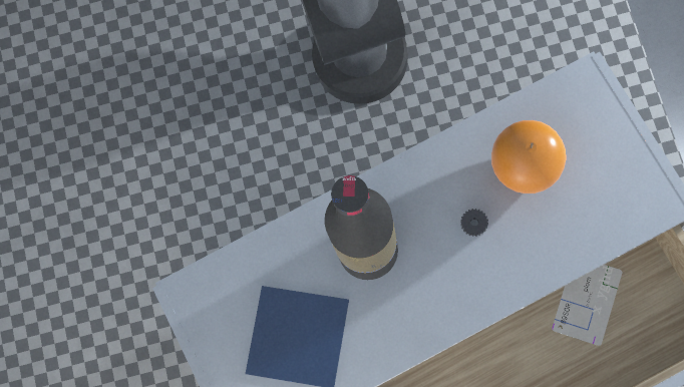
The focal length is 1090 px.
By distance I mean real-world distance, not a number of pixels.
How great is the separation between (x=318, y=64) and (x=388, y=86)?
9.9 centimetres

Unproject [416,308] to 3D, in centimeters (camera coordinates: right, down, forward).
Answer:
(7.4, 11.4, 107.5)

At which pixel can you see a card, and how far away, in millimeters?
[588, 305], 1162 millimeters

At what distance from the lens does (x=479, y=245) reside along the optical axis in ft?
3.559

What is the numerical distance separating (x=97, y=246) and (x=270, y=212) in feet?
0.776

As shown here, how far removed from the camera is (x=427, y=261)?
108.5cm

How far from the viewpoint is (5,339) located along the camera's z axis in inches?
56.75

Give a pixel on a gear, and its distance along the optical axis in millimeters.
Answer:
[476, 217], 1084 millimeters

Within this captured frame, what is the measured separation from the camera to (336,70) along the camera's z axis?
1457mm

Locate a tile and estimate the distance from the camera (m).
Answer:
(297, 337), 1.075 m

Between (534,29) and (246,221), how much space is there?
1.541 ft

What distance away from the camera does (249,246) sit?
1105 mm

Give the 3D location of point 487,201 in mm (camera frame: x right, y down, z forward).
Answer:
(147, 8, 1095)

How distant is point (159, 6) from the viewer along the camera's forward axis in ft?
5.059

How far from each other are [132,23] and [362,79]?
1.133ft

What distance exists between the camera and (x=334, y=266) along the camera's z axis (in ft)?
3.584

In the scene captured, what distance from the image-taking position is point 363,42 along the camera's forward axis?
4.324ft

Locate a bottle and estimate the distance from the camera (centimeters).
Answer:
[361, 229], 92.1 centimeters
